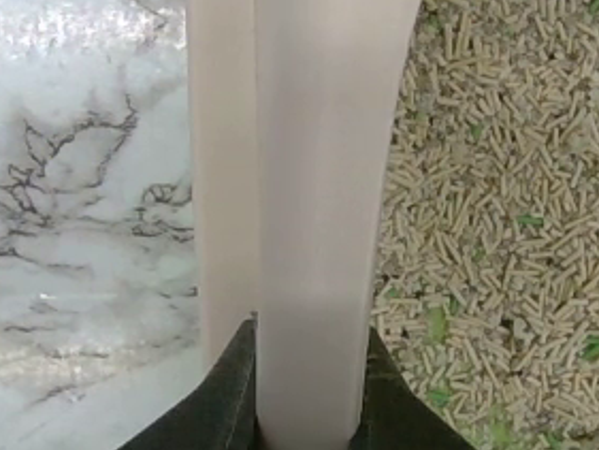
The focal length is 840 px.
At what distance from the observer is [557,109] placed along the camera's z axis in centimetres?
21.4

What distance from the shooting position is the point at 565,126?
21.5 cm

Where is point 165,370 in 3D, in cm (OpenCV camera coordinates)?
(-3.8, 4.2, 24.4)

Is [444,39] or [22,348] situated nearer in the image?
[444,39]

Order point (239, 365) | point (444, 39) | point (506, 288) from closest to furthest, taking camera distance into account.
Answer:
point (239, 365) < point (444, 39) < point (506, 288)

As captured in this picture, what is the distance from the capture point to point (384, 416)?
98 millimetres

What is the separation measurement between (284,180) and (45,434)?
17.9 centimetres

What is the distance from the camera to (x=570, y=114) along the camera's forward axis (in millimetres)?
214

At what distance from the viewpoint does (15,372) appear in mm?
243

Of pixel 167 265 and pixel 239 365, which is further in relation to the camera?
pixel 167 265

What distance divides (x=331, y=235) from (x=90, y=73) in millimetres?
155

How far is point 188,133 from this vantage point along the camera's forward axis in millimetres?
234

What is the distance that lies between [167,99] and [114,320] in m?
0.065

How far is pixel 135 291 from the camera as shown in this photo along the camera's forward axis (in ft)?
0.788

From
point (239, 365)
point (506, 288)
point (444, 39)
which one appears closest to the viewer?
point (239, 365)

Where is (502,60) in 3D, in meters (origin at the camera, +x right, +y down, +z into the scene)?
(0.051, -0.042, 0.209)

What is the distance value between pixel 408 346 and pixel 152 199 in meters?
0.083

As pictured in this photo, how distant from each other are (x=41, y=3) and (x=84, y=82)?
0.023 meters

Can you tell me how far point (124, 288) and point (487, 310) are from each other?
10.2 cm

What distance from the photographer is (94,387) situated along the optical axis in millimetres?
244

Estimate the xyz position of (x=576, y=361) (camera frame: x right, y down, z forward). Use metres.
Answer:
(0.079, 0.039, 0.233)

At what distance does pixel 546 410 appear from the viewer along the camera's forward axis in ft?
0.780

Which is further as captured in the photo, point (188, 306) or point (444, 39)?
point (188, 306)
